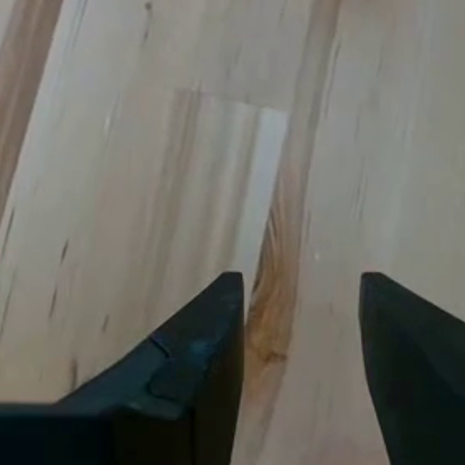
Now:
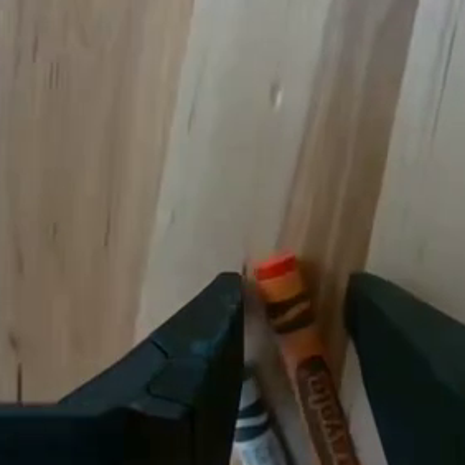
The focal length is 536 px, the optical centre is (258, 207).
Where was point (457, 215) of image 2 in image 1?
[72, 97]
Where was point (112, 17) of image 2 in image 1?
out of view
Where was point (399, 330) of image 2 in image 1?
on the gripper
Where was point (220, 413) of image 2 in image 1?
on the gripper
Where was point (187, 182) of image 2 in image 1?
out of view
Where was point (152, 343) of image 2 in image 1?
on the gripper
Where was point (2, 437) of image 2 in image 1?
on the gripper
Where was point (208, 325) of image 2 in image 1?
on the gripper
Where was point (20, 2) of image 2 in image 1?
out of view
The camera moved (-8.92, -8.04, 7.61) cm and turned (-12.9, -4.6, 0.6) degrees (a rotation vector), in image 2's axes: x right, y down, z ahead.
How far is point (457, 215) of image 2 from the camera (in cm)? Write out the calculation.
Same point in image 1: (72, 97)
Lens distortion: small
Corrected for the turn = (72, 97) rotated by (12.9, 4.6, -0.6) degrees = (105, -31)
Parallax in x = 105 - 457 = -352 px
Pixels from centre = 105 - 258 = -153 px
Depth = (focal length · move right - pixels from centre · move ahead) / parallax = (536 · (-8.92) - (-153) · 7.61) / (-352) = (-4781.12 - (-1164.33)) / (-352) = -3616.79 / (-352) = 10.3 cm
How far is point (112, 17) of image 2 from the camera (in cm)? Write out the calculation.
Same point in image 1: out of view, so can't triangulate
Depth ≈ 10.3 cm
